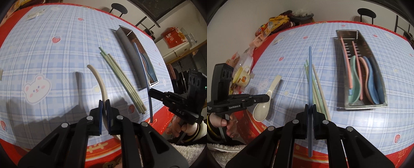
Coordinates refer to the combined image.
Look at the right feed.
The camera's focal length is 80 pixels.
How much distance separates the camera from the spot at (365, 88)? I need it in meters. 0.148
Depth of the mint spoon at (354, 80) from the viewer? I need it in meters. 0.166
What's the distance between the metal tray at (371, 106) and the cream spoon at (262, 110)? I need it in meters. 0.242
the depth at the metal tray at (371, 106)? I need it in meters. 0.111
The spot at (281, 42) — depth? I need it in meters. 0.408
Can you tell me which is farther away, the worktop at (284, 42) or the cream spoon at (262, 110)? worktop
